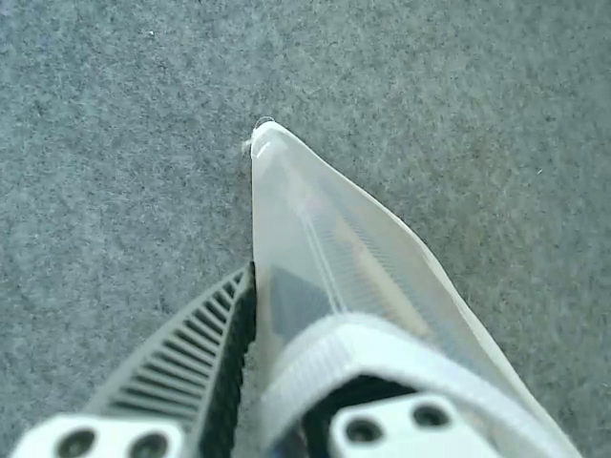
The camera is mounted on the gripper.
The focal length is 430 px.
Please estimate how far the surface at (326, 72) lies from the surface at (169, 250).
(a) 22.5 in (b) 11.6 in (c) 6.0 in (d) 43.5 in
c
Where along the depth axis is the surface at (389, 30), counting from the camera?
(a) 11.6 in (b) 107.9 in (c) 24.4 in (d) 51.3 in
a
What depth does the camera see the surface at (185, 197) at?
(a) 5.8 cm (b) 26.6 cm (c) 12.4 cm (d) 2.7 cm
b
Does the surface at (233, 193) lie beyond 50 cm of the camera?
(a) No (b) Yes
a
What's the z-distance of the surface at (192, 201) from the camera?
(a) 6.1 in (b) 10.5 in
b
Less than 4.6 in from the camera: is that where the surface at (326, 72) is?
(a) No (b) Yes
a
